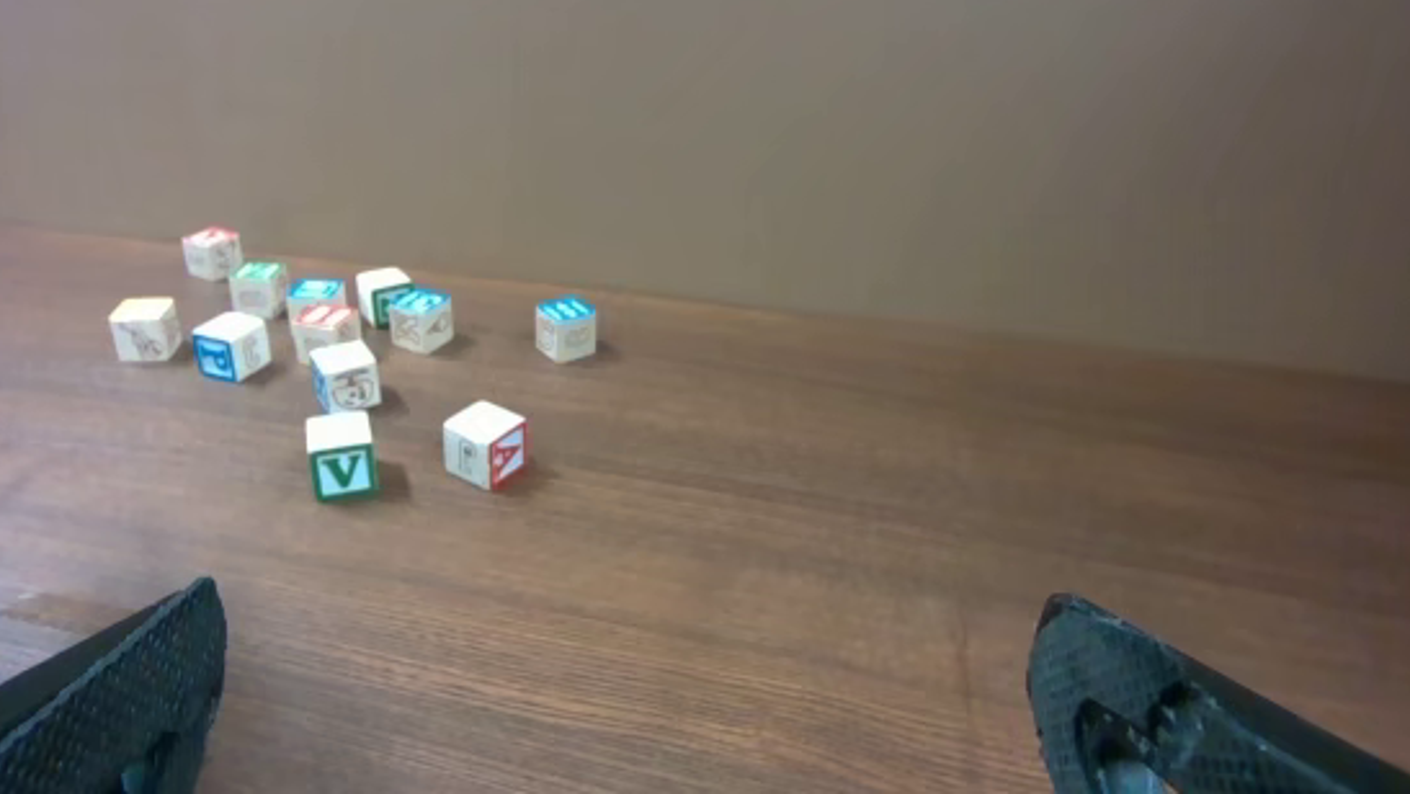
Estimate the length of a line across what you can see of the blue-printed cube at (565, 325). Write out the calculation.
True size ≈ 4.1 cm
Edges: (565, 297), (565, 362)
Size in pixels = 362 - 297 = 65 px
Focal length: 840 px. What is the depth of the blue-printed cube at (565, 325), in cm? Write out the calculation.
Depth = focal length × true size / size in pixels = 840 × 4.1 / 65 = 53.0 cm
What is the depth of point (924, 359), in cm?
55.0
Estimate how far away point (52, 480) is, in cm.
40.2
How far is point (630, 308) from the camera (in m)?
0.604
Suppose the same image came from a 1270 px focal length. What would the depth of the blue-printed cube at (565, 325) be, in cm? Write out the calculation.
Depth = focal length × true size / size in pixels = 1270 × 4.1 / 65 = 80.1 cm
